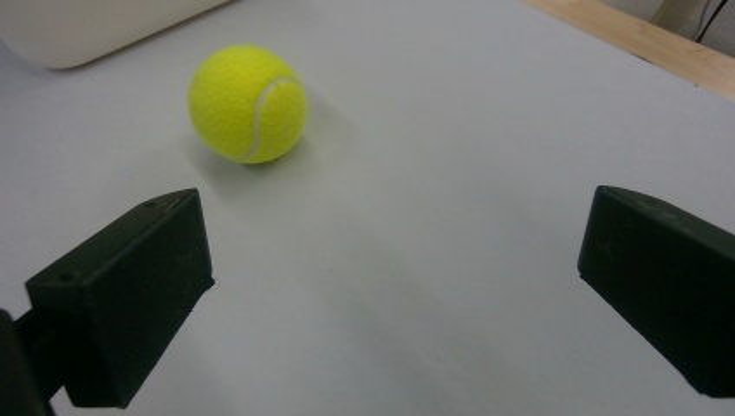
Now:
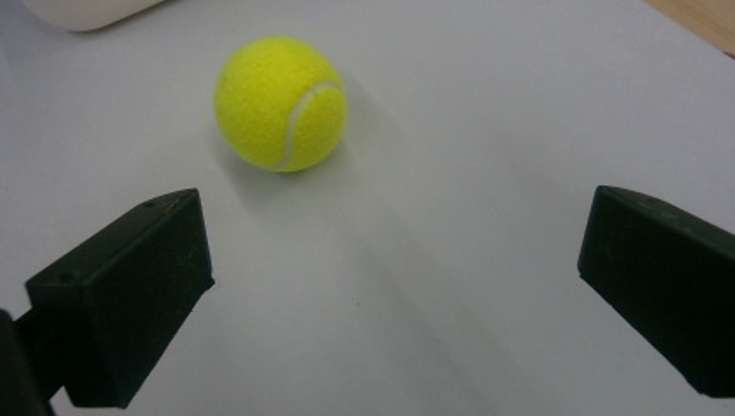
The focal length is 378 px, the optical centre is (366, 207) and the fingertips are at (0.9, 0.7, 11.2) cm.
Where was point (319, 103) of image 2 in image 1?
[281, 93]
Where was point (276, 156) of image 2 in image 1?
[246, 143]
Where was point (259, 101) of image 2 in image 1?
[228, 92]
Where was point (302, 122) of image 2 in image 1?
[267, 109]
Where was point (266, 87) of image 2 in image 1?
[233, 80]
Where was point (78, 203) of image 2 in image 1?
[61, 210]
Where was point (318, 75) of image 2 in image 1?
[278, 71]
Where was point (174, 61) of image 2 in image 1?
[149, 87]
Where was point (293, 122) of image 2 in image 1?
[259, 109]
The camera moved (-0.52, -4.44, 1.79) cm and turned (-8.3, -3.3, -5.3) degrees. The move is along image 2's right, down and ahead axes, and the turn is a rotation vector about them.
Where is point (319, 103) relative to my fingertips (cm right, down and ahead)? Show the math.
Match in image 1: (281, 93)
Lens distortion: small
Without the rotation = (281, 93) rotated by (8.3, 3.3, 5.3) degrees = (313, 25)
Shift in y = 25 − 103 = -78 px
Pixels from centre = 25 − 207 = -182 px
Depth = (focal length × move down − pixels from centre × move ahead) / shift = (378 × (-4.44) − (-182) × 1.79) / (-78) = (-1678.32 − (-325.78)) / (-78) = -1352.54 / (-78) = 17.3 cm
Right of the camera = (x − centre x) × depth / focal length = (319 − 366) × 17.3 / 378 = -2.2 cm
Down from the camera = (y − centre y) × depth / focal length = (103 − 207) × 17.3 / 378 = -4.8 cm
Offset = (right, down, depth) − fingertips = (-2.2, -4.8, 17.3) − (0.9, 0.7, 11.2) = (-3.1, -5.5, 6.1) cm
Would the fingertips close on that exact spot? no
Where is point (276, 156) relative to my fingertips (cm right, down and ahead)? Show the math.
Match in image 1: (246, 143)
Lens distortion: small
Without the rotation = (246, 143) rotated by (8.3, 3.3, 5.3) degrees = (275, 76)
Shift in y = 76 − 156 = -80 px
Pixels from centre = 76 − 207 = -131 px
Depth = (focal length × move down − pixels from centre × move ahead) / shift = (378 × (-4.44) − (-131) × 1.79) / (-80) = (-1678.32 − (-234.49)) / (-80) = -1443.83 / (-80) = 18.0 cm
Right of the camera = (x − centre x) × depth / focal length = (276 − 366) × 18.0 / 378 = -4.3 cm
Down from the camera = (y − centre y) × depth / focal length = (156 − 207) × 18.0 / 378 = -2.4 cm
Offset = (right, down, depth) − fingertips = (-4.3, -2.4, 18.0) − (0.9, 0.7, 11.2) = (-5.2, -3.1, 6.8) cm
Would the fingertips close on that exact spot? no
